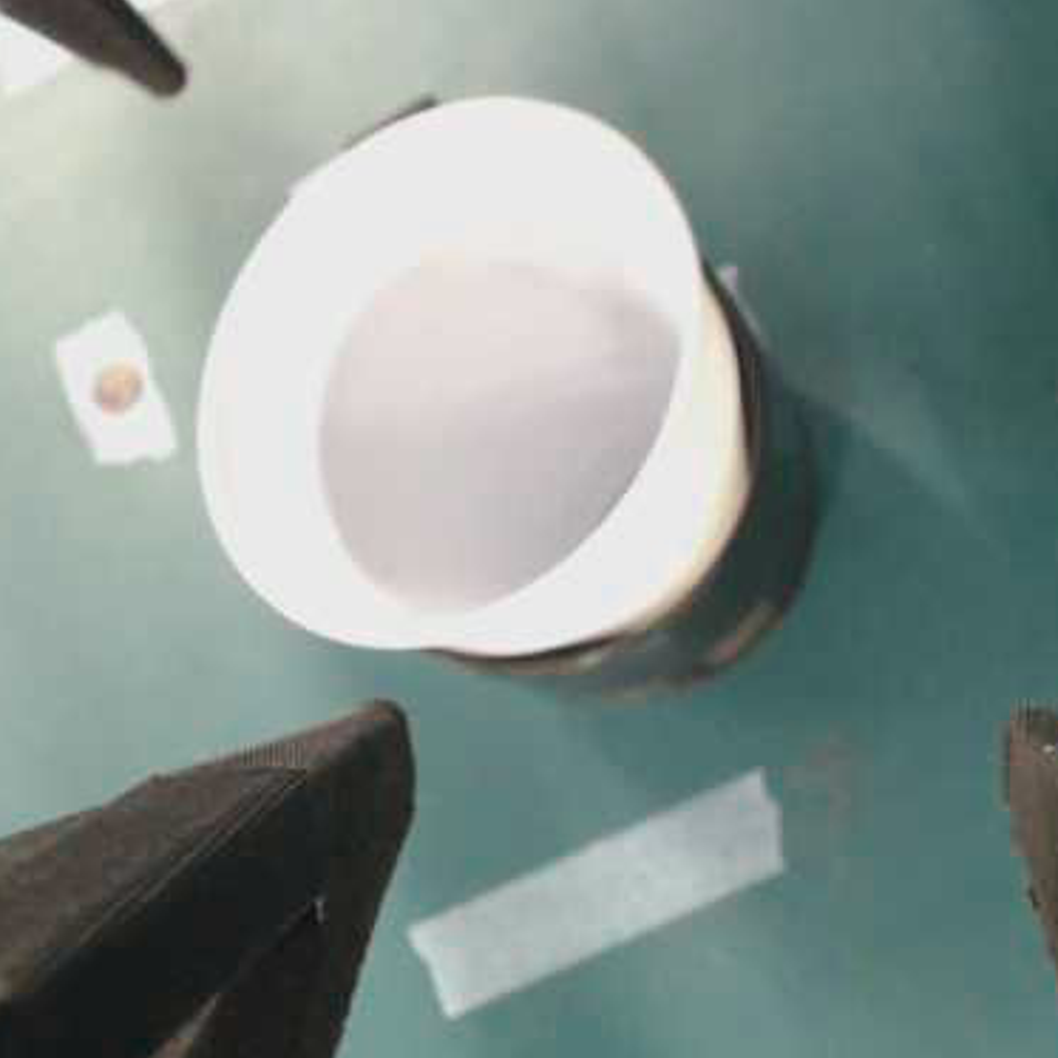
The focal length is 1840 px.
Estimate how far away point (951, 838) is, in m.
0.32
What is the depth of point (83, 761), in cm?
35.7
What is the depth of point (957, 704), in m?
0.33
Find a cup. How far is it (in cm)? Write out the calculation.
Location: (494, 435)
Edges: (215, 331), (792, 436)
Apparent span = √((792 - 215)² + (436 - 331)²) = 586 px
Real span ≈ 9.0 cm
Distance from the camera = focal length · real span / apparent span = 1840 · 9.0 / 586 = 28.3 cm
